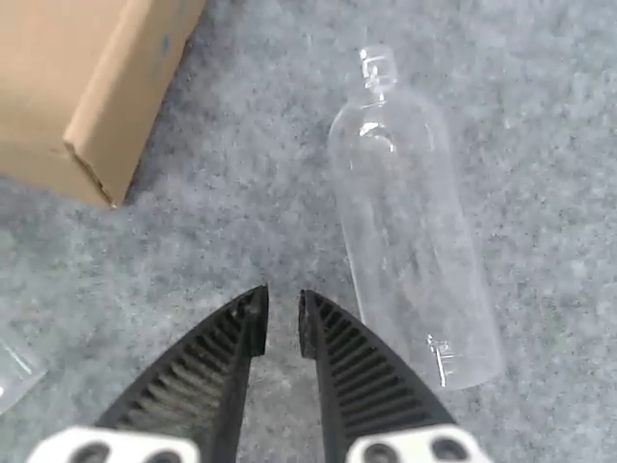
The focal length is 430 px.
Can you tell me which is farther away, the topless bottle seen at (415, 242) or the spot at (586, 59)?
the spot at (586, 59)
